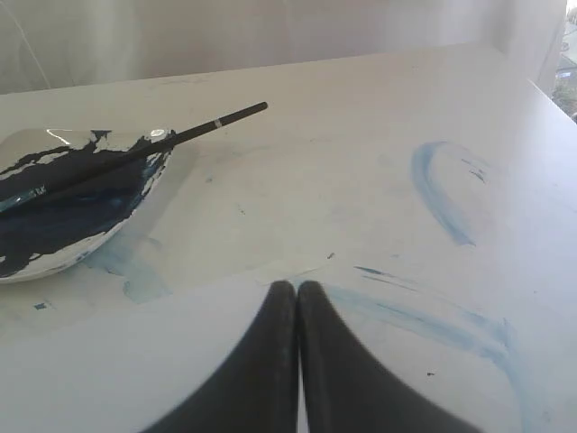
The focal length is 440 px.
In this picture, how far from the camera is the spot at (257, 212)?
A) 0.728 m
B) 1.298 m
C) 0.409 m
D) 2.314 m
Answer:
C)
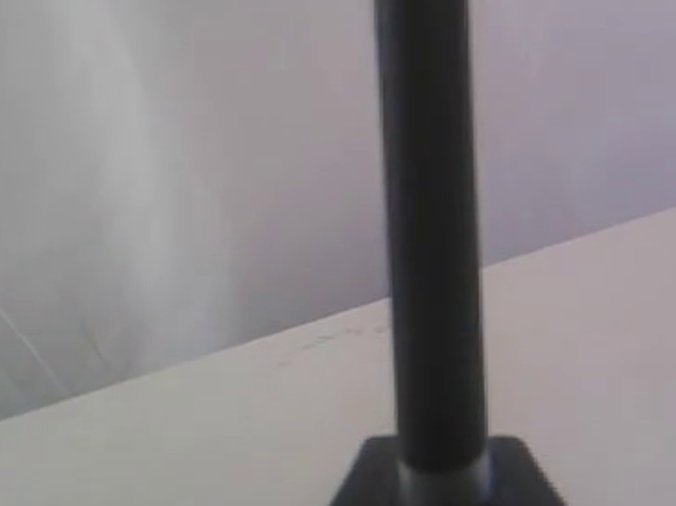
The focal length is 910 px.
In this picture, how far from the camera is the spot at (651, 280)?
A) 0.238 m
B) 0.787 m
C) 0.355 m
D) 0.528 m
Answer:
D)
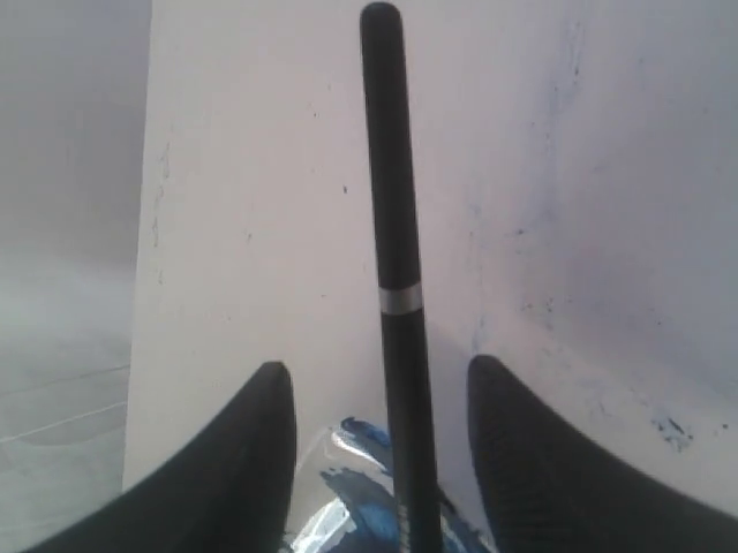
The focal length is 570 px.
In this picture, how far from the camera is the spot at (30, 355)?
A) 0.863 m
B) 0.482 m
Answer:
B)
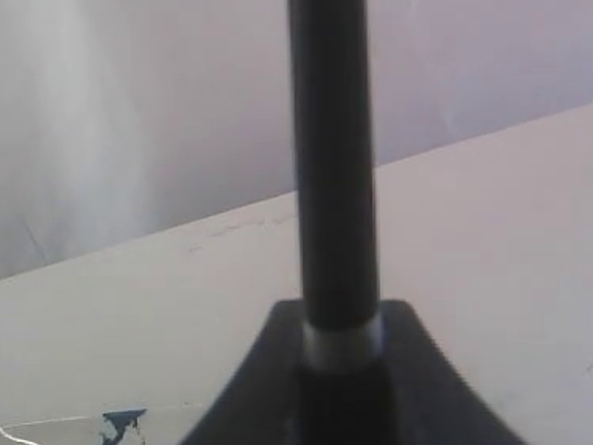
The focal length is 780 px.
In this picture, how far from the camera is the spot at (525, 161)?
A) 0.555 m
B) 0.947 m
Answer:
A)
